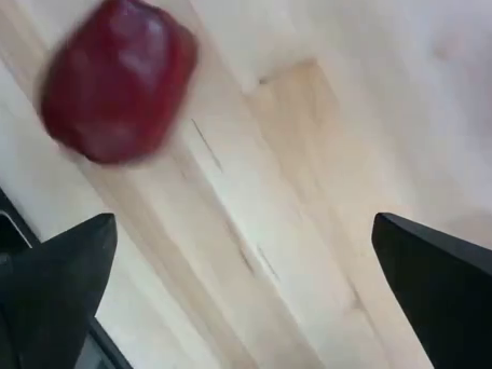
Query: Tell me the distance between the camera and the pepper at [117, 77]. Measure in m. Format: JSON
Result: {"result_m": 0.155}
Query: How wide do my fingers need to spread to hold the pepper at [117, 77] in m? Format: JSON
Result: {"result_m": 0.061}
